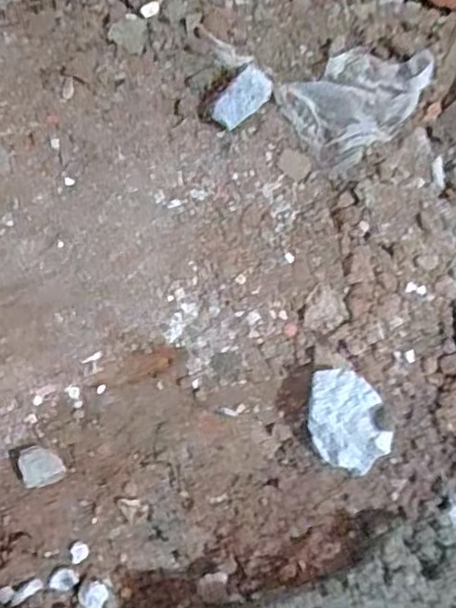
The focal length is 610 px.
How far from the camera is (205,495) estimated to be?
1.454 feet

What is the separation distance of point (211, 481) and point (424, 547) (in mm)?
151

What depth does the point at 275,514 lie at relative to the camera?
434 mm

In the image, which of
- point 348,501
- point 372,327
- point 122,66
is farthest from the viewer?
point 122,66

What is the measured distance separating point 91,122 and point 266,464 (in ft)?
1.046

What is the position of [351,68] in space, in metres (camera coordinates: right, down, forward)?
(0.105, -0.200, 0.525)

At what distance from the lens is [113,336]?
19.15 inches

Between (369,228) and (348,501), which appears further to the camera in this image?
(369,228)

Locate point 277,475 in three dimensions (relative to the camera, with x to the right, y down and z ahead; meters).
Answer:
(0.037, 0.127, 0.453)

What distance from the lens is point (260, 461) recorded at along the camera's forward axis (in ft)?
1.493

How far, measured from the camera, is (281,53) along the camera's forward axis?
1.809ft

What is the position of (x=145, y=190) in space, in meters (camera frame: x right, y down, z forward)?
(-0.070, -0.096, 0.519)

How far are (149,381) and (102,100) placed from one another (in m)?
0.245

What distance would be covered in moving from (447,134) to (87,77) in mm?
310

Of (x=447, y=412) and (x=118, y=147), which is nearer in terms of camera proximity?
(x=447, y=412)

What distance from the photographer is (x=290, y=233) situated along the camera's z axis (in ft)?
1.668

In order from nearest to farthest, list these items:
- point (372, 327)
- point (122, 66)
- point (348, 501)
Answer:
point (348, 501), point (372, 327), point (122, 66)

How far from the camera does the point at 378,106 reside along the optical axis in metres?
0.522

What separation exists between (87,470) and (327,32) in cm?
42.5

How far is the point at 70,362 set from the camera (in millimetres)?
481

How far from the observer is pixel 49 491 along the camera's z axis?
1.464ft

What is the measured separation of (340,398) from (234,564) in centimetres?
13.7
